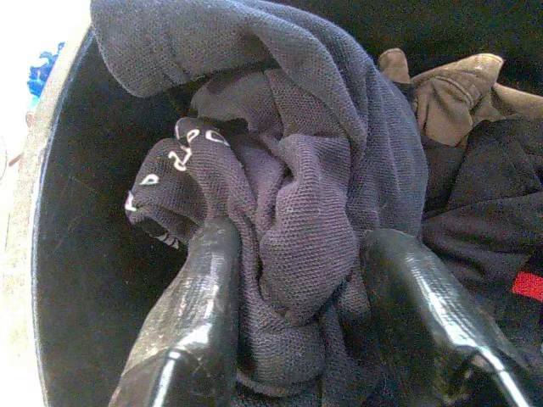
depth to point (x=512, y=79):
25 centimeters.
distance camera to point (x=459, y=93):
22 centimeters.
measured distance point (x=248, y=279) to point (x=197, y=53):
7 centimeters.
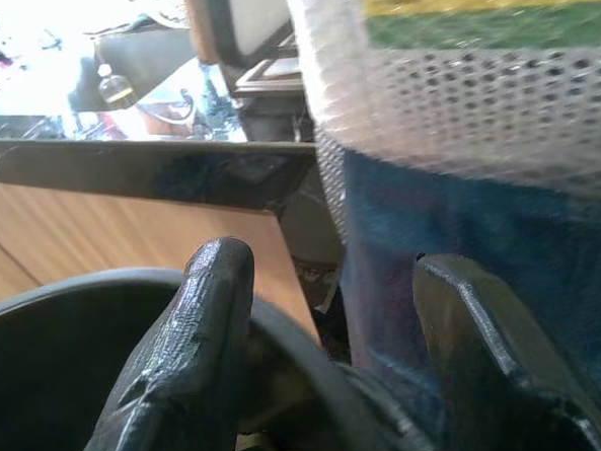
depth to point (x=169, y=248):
66 centimeters.
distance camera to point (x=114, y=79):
99 centimeters.
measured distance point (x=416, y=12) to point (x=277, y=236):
36 centimeters.
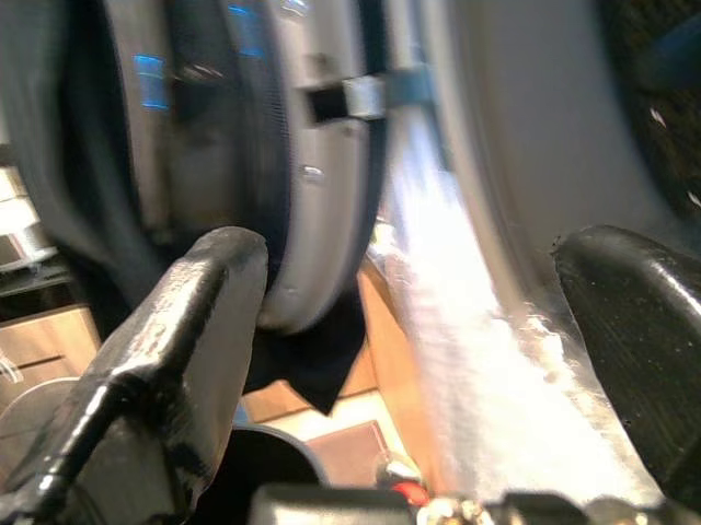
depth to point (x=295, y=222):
23 centimeters.
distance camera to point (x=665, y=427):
7 centimeters.
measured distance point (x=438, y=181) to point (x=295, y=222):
8 centimeters.
